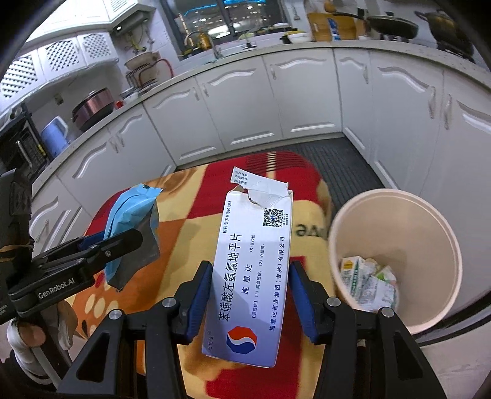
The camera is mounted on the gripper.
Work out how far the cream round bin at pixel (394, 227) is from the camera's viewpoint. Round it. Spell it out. Thirty-two centimetres.
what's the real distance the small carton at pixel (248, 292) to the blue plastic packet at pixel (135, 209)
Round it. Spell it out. Eleven centimetres.
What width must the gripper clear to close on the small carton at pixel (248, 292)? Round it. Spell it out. Four centimetres.
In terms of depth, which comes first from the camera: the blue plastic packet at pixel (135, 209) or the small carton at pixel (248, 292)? The small carton.
